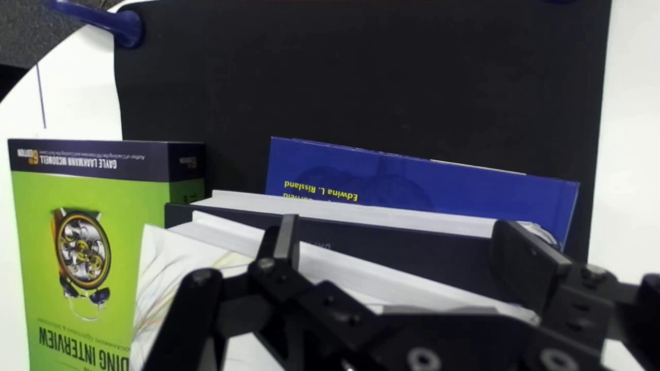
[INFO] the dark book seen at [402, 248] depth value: 7 in
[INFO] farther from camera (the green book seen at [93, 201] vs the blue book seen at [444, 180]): The green book
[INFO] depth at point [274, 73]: 11 in
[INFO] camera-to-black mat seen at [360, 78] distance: 10 in
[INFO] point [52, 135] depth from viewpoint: 14 in
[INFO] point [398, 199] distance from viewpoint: 9 in
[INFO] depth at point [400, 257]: 7 in
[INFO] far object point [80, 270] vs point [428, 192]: Point [80, 270]
